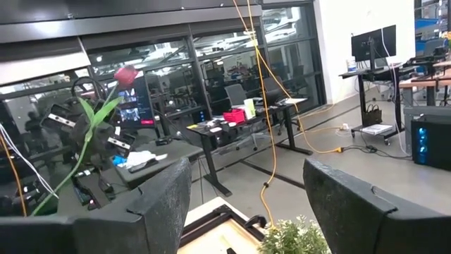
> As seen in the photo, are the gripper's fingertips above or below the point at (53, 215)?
Above.
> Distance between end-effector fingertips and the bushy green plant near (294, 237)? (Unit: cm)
40.2 cm.
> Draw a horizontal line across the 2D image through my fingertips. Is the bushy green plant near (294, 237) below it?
Yes.
